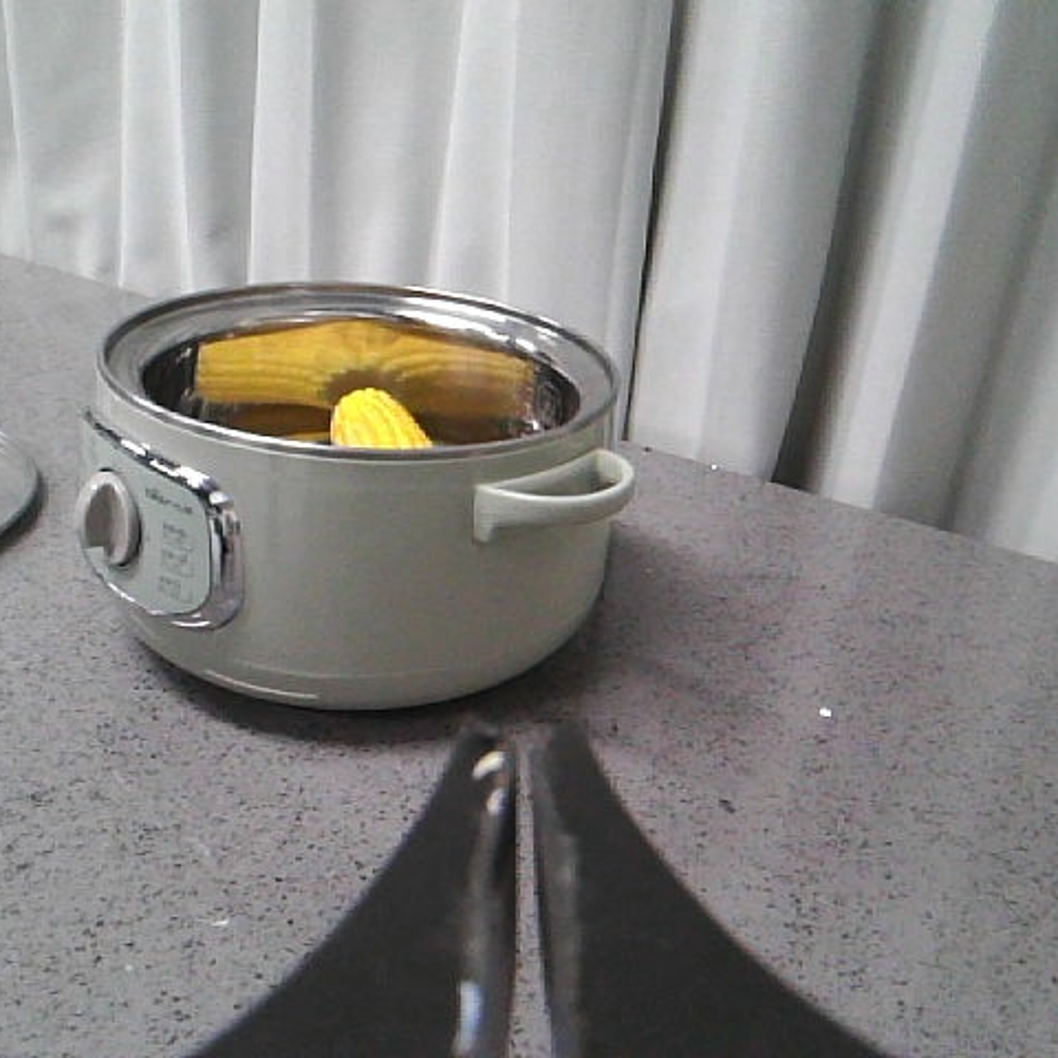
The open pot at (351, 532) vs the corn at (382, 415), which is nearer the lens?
The open pot is nearer.
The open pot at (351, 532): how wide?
Roughly 22.5 centimeters.
